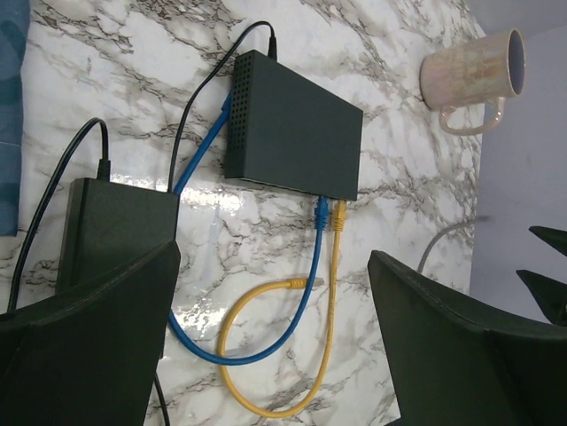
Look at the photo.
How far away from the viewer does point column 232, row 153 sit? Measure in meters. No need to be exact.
0.27 m
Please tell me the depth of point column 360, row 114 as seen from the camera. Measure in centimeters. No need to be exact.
37 cm
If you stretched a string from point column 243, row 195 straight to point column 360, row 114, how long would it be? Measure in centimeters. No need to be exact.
16 cm
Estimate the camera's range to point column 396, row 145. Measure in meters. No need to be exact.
0.47 m
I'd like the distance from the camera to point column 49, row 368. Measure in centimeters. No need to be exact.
7 cm
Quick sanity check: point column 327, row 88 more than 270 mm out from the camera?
yes
